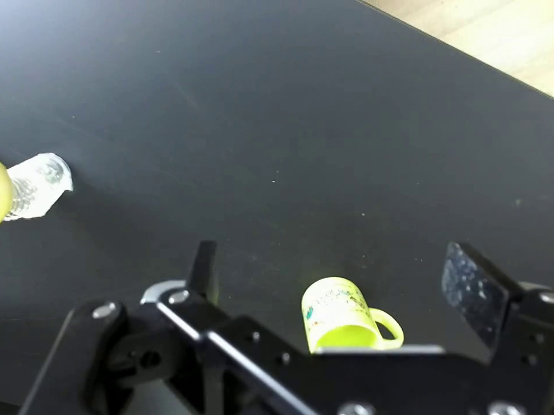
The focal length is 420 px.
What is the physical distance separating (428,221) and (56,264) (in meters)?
0.481

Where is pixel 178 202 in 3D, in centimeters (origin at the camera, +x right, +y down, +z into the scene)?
(-12.2, -0.6, 51.4)

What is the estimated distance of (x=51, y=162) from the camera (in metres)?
0.461

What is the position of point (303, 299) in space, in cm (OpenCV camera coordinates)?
(3.5, 12.4, 57.3)

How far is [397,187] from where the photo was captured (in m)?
0.526

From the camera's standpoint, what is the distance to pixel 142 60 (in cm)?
44.7

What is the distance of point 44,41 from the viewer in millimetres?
432

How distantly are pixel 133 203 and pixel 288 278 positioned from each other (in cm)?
22.3

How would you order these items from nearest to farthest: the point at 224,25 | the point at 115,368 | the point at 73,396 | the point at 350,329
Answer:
the point at 73,396 → the point at 115,368 → the point at 224,25 → the point at 350,329

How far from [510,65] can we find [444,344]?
1.081m

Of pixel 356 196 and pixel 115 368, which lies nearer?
pixel 115 368

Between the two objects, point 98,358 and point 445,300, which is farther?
point 445,300

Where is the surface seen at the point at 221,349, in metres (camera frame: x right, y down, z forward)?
(-0.012, 0.030, 0.088)

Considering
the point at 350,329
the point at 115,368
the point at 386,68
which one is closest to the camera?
the point at 115,368

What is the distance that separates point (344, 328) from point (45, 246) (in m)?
0.404

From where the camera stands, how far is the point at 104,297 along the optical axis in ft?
1.839

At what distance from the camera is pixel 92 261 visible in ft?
1.764

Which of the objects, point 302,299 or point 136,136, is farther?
point 302,299

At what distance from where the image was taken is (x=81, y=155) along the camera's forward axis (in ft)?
1.581

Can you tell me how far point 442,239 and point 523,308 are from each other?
47.0 cm

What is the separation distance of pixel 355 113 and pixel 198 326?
0.424 metres

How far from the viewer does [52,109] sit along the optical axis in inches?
18.07

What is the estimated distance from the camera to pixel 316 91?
47.4 centimetres
